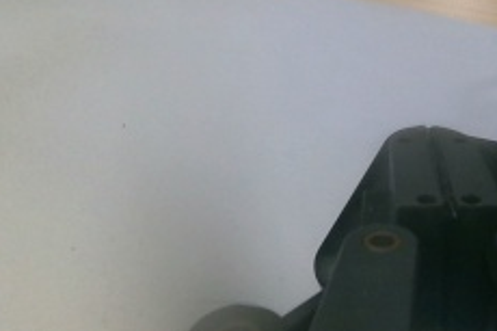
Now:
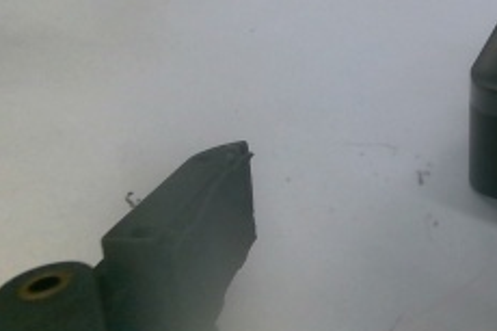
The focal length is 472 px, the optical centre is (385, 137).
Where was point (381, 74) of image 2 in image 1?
[263, 192]
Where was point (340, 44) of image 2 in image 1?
[222, 147]
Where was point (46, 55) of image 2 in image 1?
out of view
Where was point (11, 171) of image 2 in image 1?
out of view
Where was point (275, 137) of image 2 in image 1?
[112, 292]
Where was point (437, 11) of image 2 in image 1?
[344, 100]
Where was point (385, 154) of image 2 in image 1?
hidden
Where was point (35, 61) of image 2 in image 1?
out of view
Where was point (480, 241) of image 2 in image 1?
out of view
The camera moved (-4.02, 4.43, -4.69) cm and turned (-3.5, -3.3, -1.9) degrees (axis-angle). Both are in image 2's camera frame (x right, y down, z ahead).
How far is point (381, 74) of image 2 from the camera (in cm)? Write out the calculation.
Same point in image 1: (263, 192)
Lens distortion: small
Without the rotation = (263, 192) rotated by (3.5, 3.3, 1.9) degrees = (291, 159)
Disparity in x = 291 - 381 = -90 px
Pixels from centre = 291 - 385 = -94 px
Depth = (focal length × move right - pixels from centre × move ahead) / disparity = (472 × (-4.02) - (-94) × (-4.69)) / (-90) = (-1897.44 - 440.86) / (-90) = -2338.3 / (-90) = 26.0 cm
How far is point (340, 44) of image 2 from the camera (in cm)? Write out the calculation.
Same point in image 1: (222, 147)
Lens distortion: small
Without the rotation = (222, 147) rotated by (3.5, 3.3, 1.9) degrees = (252, 113)
Disparity in x = 252 - 340 = -88 px
Pixels from centre = 252 - 385 = -133 px
Depth = (focal length × move right - pixels from centre × move ahead) / disparity = (472 × (-4.02) - (-133) × (-4.69)) / (-88) = (-1897.44 - 623.77) / (-88) = -2521.21 / (-88) = 28.7 cm
